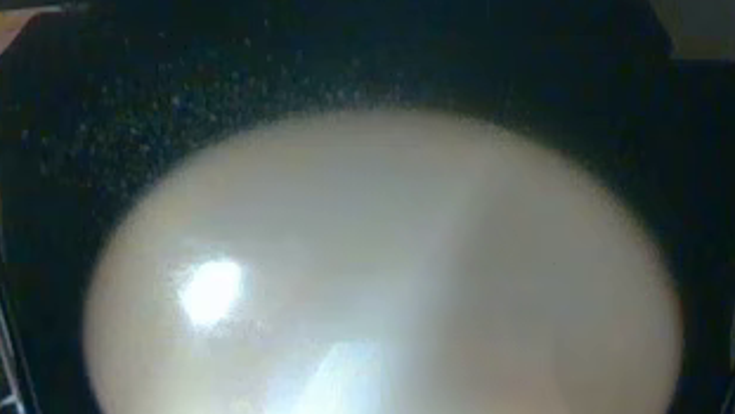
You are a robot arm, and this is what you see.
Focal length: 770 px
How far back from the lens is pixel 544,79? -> 6.4 centimeters.
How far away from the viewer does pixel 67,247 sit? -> 7.1 centimeters.
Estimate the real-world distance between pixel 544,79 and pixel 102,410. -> 5.4 centimeters.
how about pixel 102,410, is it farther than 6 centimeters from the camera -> Yes.
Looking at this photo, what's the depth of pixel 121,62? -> 6.4 centimeters.
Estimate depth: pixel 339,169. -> 6.7 centimeters.
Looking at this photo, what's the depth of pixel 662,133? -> 6.6 centimeters.
